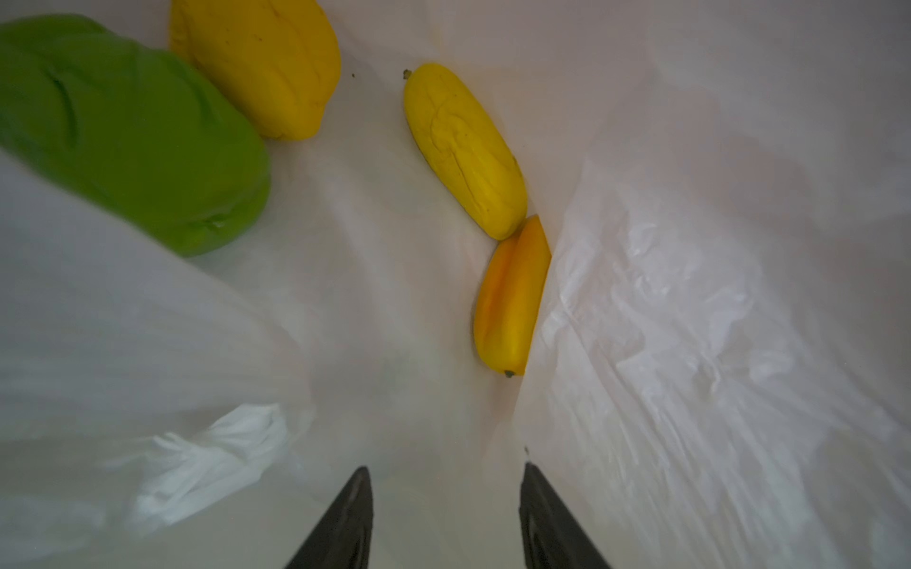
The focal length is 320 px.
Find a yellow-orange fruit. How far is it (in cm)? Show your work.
Pixel: (513, 295)
Edges: (493, 369), (528, 218)
Size in the image = sqrt((528 - 493)^2 + (369 - 218)^2) = 155 px
Real size ≈ 10.8 cm
Depth = focal length * real size / size in the image = 320 * 10.8 / 155 = 22.3 cm
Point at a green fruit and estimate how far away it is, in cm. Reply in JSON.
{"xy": [133, 133], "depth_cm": 10.3}
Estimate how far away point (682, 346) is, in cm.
10.5
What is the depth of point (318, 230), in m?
0.18
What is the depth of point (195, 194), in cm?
11.8
